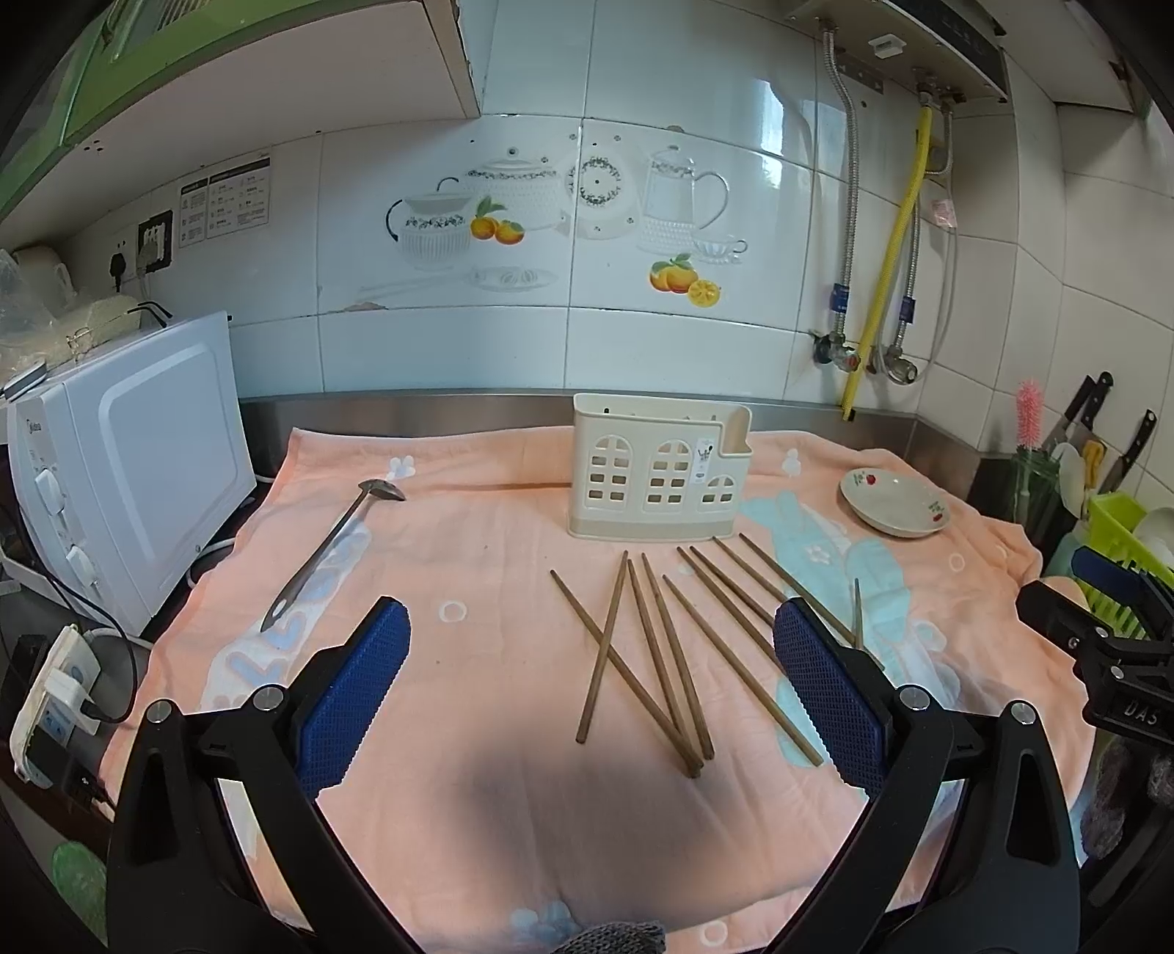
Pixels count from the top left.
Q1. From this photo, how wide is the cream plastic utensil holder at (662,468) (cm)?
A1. 19 cm.

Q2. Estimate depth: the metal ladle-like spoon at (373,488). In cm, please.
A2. 47 cm.

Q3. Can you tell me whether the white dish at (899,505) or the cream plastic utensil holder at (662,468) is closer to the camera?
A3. The cream plastic utensil holder.

